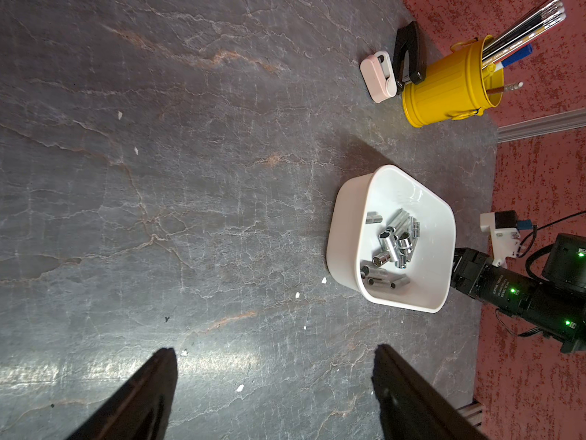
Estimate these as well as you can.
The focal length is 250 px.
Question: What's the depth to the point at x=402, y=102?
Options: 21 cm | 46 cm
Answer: 46 cm

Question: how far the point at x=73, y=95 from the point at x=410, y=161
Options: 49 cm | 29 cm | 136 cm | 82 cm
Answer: 49 cm

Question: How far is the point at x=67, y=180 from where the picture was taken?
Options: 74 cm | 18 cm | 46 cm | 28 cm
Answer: 18 cm

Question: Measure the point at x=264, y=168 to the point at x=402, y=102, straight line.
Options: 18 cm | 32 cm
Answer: 32 cm

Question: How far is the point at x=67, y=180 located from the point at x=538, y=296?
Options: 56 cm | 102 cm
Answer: 56 cm

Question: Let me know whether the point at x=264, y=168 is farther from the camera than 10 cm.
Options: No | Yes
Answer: Yes

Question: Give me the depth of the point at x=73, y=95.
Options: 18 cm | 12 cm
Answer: 18 cm

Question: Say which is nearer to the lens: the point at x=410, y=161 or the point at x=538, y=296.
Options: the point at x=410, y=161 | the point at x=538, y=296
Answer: the point at x=538, y=296

